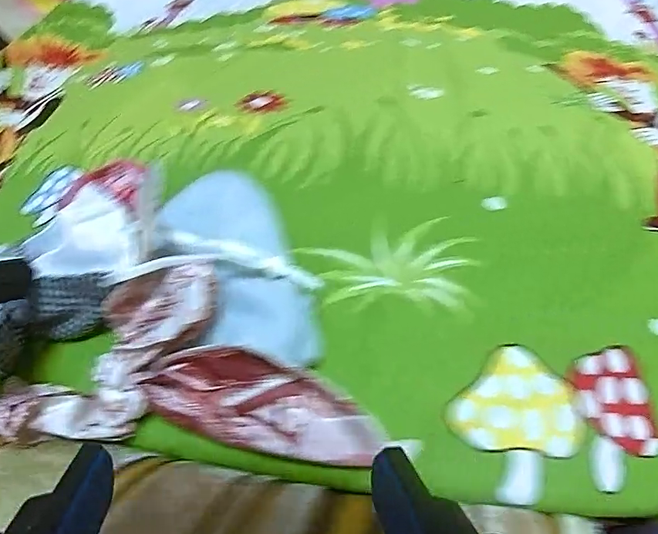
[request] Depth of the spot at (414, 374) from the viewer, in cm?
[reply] 20.8 centimetres
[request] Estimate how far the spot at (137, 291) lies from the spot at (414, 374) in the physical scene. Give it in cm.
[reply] 12.6 centimetres
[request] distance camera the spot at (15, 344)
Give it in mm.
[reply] 208 millimetres
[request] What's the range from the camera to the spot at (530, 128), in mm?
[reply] 318 millimetres
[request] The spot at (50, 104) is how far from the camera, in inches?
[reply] 15.9 inches
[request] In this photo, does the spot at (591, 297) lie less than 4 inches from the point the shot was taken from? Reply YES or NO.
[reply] NO
